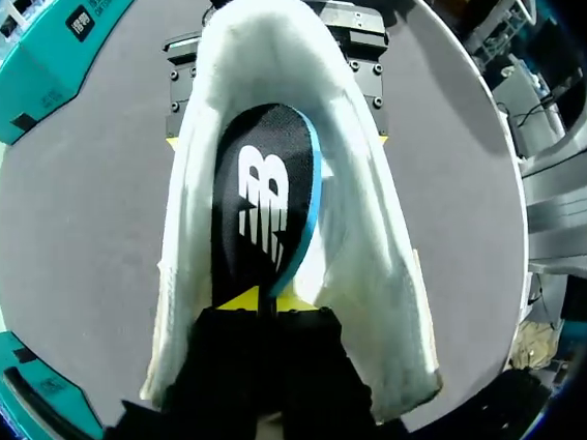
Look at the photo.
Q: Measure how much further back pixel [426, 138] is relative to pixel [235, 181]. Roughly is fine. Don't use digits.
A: Eight centimetres
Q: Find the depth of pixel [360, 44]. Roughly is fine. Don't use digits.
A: Eight centimetres
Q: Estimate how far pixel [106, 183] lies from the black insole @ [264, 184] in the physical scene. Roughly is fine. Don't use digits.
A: Sixteen centimetres
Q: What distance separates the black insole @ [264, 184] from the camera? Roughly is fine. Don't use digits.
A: Nine centimetres
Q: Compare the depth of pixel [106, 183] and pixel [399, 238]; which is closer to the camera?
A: Pixel [399, 238]
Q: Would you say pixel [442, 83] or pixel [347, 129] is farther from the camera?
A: Pixel [442, 83]
